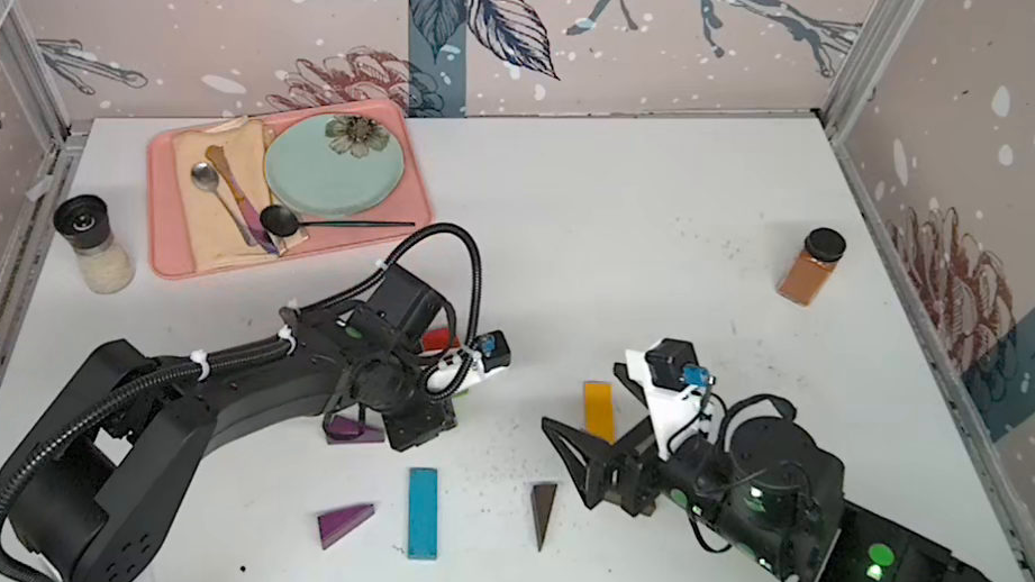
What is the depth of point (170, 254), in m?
1.072
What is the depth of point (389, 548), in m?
0.844
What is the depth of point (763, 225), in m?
1.109
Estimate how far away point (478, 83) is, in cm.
122.8
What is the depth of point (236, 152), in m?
1.189
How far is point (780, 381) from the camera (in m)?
0.965
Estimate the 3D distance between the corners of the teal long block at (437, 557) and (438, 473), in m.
0.082
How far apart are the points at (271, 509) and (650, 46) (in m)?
0.804
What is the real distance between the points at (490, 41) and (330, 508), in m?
0.670
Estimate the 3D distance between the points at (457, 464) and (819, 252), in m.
0.488
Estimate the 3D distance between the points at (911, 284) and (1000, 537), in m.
0.346
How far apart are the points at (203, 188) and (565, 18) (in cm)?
55.8
